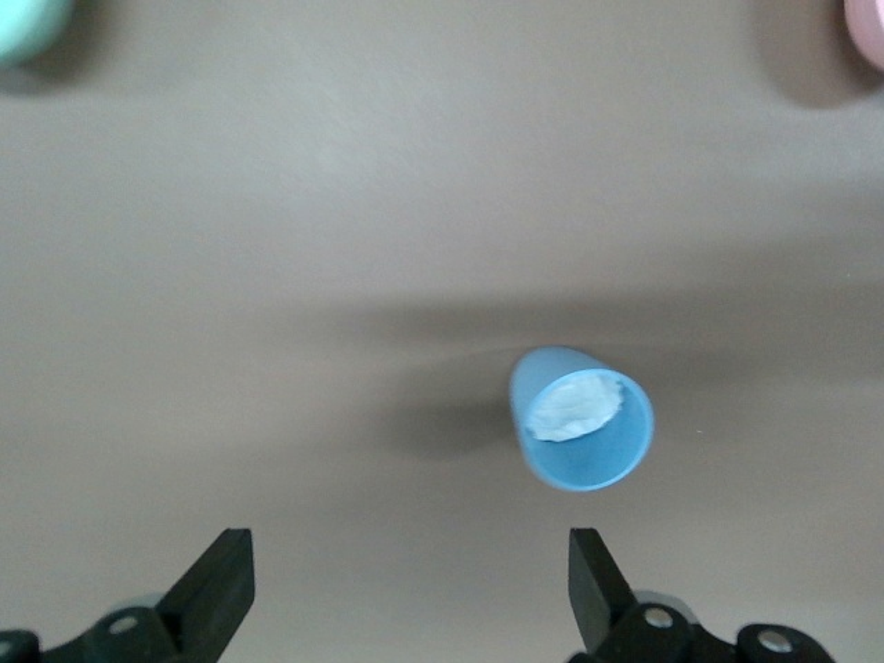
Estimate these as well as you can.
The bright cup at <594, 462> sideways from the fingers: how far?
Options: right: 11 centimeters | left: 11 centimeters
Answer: right: 11 centimeters
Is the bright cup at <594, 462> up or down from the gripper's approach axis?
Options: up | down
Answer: down
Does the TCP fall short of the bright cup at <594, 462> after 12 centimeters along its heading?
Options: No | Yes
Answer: Yes
